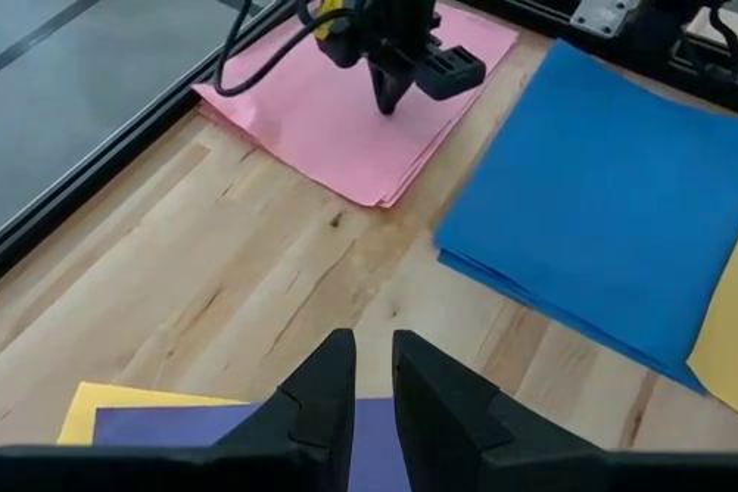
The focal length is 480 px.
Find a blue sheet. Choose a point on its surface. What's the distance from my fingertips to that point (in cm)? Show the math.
Where the fingertips would meet: at (368, 352), depth ≈ 11.0 cm
Blue sheet: at (591, 226), depth ≈ 43.8 cm
Forward = object depth - fingertip depth = 43.8 - 11.0 = 32.8 cm
Right of the fingertips ≈ 23.7 cm
Down from the fingertips ≈ -5.9 cm
Total distance = √(forward² + right² + down²) = √(32.8² + 23.7² + (-5.9)²) = 40.9 cm
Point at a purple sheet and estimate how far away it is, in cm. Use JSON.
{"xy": [149, 426], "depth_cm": 35.0}
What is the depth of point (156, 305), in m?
0.396
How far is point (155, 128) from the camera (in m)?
0.478
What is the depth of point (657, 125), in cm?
49.8
